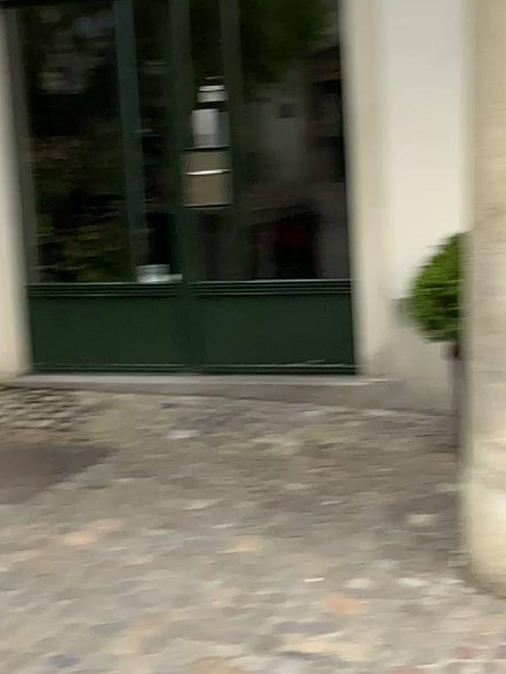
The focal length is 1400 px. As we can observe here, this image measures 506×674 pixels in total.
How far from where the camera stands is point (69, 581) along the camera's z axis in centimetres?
437

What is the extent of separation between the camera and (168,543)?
15.5ft

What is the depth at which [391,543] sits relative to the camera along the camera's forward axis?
4.68 metres

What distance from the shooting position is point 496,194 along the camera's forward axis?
13.3ft

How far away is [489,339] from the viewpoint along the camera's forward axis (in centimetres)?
413
